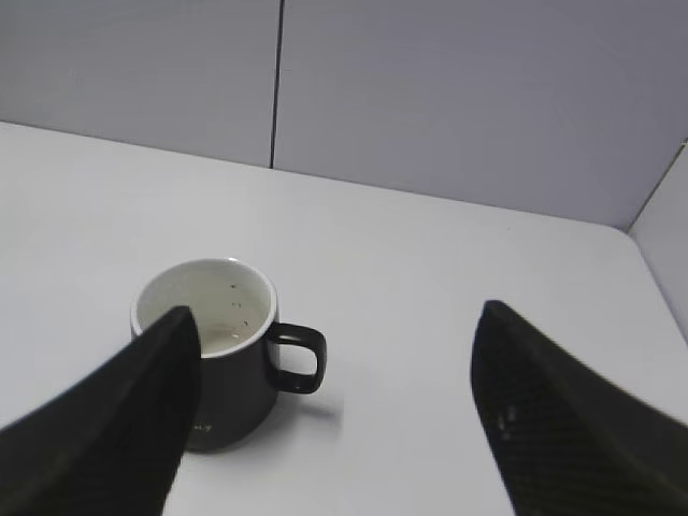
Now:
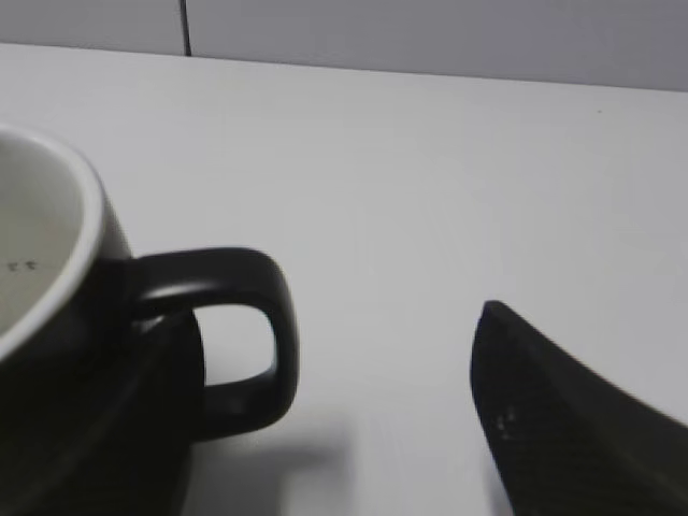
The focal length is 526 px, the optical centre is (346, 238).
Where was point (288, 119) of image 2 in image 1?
[326, 220]
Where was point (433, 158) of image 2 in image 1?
[401, 250]
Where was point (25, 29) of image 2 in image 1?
[180, 145]
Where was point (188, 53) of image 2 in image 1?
[271, 166]
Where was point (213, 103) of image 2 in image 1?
[286, 206]
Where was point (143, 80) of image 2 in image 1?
[249, 187]
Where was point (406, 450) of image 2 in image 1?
[361, 383]
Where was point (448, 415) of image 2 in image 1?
[381, 373]
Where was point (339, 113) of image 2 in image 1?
[354, 217]
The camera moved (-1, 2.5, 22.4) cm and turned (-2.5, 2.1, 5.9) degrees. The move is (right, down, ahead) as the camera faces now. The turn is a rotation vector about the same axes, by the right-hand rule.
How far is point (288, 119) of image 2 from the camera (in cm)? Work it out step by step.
Match in image 1: (326, 220)
Lens distortion: small
With the camera's turn undone = (326, 220) rotated by (2.5, -2.1, -5.9) degrees = (304, 200)
Disparity in y = 200 - 119 = 81 px
Pixels from centre = 200 - 238 = -38 px
Depth = (focal length * move down - pixels from centre * move ahead) / disparity = (526 * 2.5 - (-38) * 22.4) / 81 = (1315 - (-851.2)) / 81 = 2166.2 / 81 = 26.7 cm
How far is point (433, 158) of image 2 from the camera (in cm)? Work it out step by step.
Match in image 1: (401, 250)
Lens distortion: small
With the camera's turn undone = (401, 250) rotated by (2.5, -2.1, -5.9) degrees = (381, 222)
Disparity in y = 222 - 158 = 64 px
Pixels from centre = 222 - 238 = -16 px
Depth = (focal length * move down - pixels from centre * move ahead) / disparity = (526 * 2.5 - (-16) * 22.4) / 64 = (1315 - (-358.4)) / 64 = 1673.4 / 64 = 26.1 cm
